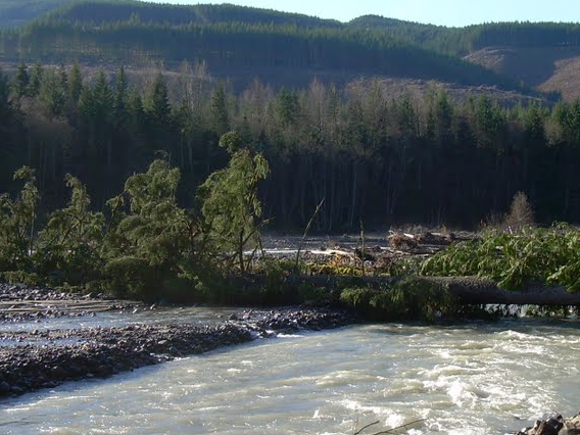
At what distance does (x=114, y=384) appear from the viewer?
15.0 meters

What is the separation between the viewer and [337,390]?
14.0 meters

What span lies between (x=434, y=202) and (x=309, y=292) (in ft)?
179

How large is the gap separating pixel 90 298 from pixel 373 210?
169ft

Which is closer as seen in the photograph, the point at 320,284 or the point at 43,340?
the point at 43,340

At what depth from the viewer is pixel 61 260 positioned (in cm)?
3030

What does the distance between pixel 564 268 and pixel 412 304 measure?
424cm

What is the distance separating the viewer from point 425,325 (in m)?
22.7

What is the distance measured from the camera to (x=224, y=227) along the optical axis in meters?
25.7

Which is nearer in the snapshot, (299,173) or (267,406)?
(267,406)

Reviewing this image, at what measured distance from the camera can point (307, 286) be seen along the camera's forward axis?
25.1m

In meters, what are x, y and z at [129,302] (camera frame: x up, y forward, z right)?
(-2.54, 26.17, -4.74)

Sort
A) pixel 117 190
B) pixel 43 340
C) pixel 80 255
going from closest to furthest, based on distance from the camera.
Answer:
pixel 43 340, pixel 80 255, pixel 117 190

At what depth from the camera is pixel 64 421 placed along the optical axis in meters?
12.4

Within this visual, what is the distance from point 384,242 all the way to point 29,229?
26.8 meters

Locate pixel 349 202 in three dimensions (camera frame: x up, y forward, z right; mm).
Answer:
(1287, 75586, 5253)

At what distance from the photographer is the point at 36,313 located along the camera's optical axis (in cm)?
2390

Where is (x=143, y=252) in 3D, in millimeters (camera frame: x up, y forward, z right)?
(-1070, 26547, -4375)

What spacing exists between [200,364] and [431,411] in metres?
5.98

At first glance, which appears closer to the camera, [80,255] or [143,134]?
[80,255]

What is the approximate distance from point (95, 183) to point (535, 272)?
53270mm

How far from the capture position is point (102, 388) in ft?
48.3

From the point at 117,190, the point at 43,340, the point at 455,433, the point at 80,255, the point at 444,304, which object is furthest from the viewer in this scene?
the point at 117,190
